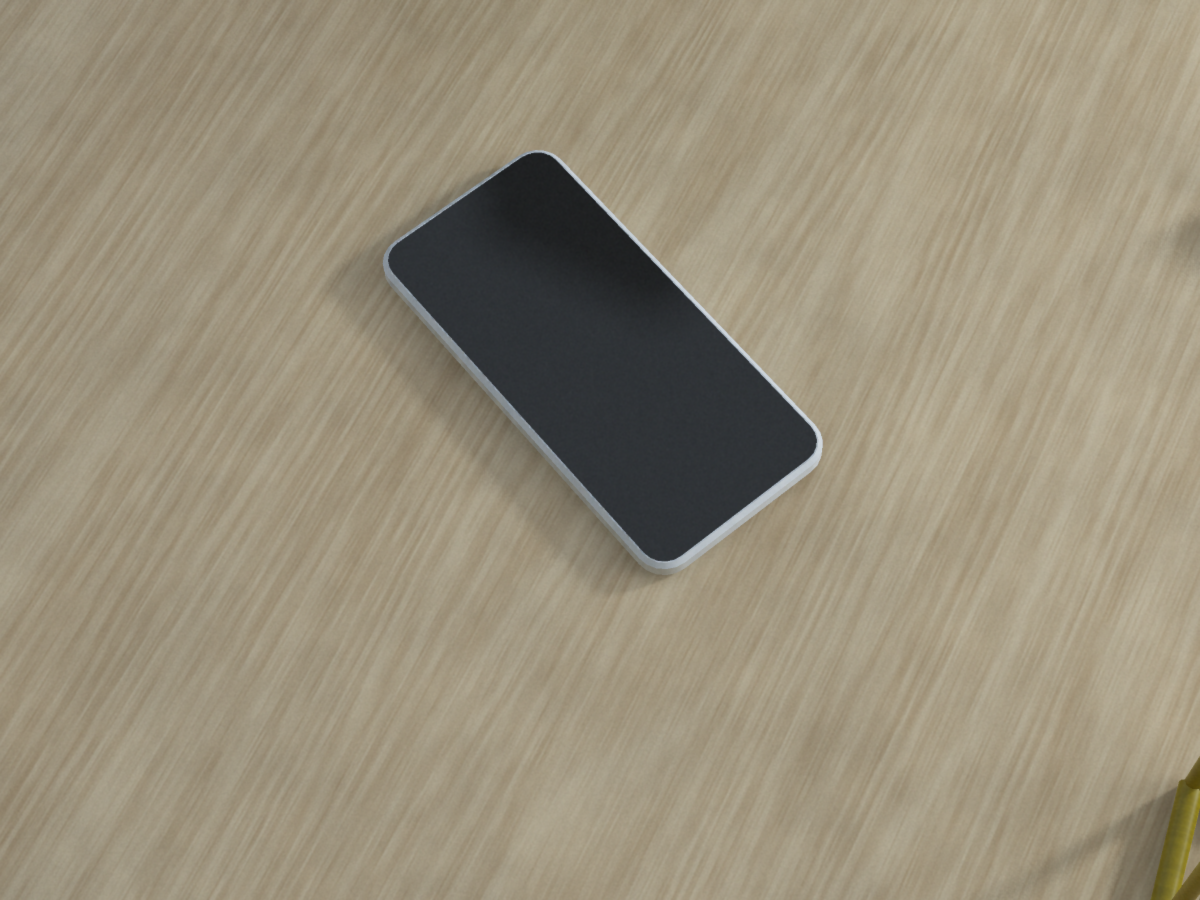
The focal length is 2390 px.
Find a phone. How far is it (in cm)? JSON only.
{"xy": [603, 361], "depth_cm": 80.4}
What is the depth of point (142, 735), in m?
0.759
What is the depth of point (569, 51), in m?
0.869
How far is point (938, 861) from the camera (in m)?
0.736
